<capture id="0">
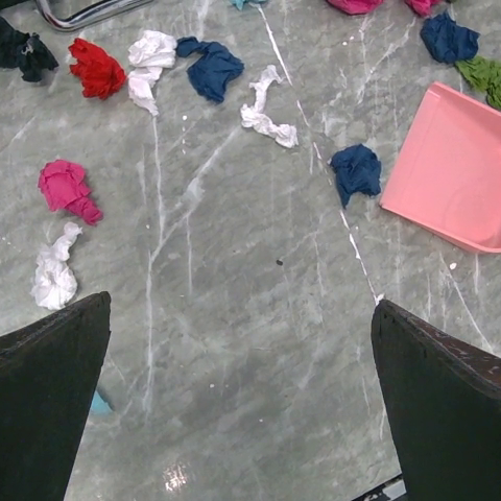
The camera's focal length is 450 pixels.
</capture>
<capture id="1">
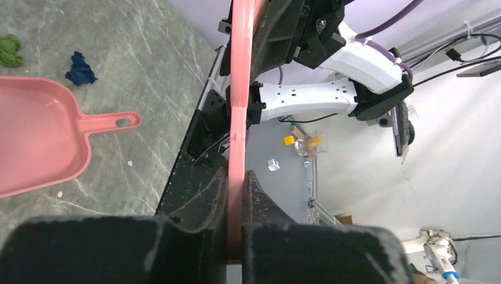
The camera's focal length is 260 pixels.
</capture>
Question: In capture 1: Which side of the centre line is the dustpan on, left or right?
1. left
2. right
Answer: 1

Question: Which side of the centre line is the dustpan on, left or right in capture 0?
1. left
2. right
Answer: 2

